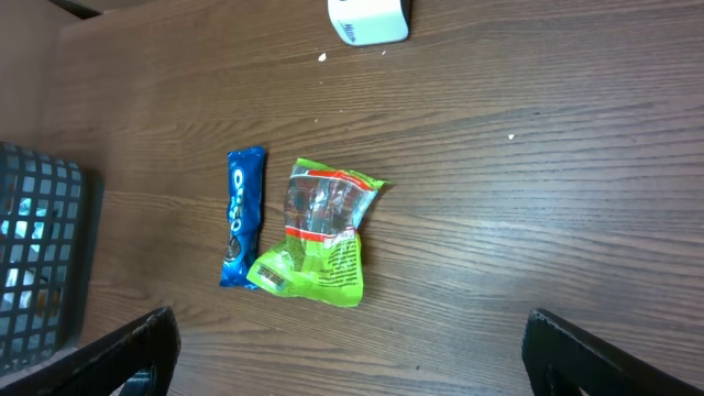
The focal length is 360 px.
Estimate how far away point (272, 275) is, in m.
0.410
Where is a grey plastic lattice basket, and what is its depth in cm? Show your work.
Location: (50, 191)
Endpoints: (51, 157), (51, 354)
Size in the image = 354 − 157 = 197 px
Real size ≈ 33.4 cm
Distance = focal length × real size / size in the image = 360 × 33.4 / 197 = 61.0 cm
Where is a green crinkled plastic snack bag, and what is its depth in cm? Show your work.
Location: (309, 268)
Endpoints: (302, 296), (332, 168)
Size in the image = √((332 − 302)² + (296 − 168)²) = 131 px
Real size ≈ 15.1 cm
Distance = focal length × real size / size in the image = 360 × 15.1 / 131 = 41.5 cm
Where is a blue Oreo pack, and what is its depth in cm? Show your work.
Location: (245, 160)
Endpoints: (237, 285), (247, 149)
Size in the image = √((247 − 237)² + (285 − 149)²) = 136 px
Real size ≈ 18.5 cm
Distance = focal length × real size / size in the image = 360 × 18.5 / 136 = 49.0 cm
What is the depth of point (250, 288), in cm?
49.1
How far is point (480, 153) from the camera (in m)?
0.380
